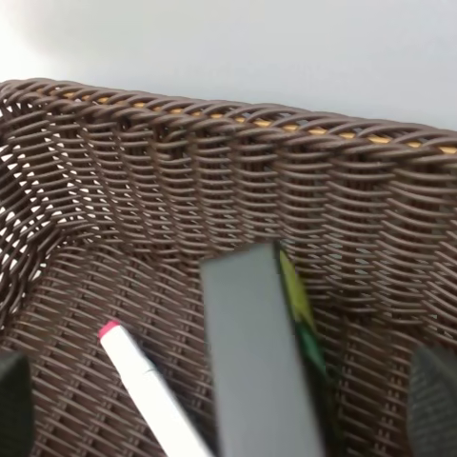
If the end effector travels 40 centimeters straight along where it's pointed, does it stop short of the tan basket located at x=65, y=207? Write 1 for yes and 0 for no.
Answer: 0
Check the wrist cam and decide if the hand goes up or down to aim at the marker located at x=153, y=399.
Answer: Down
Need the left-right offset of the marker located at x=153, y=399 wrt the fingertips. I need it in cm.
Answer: 2.5 centimeters to the left
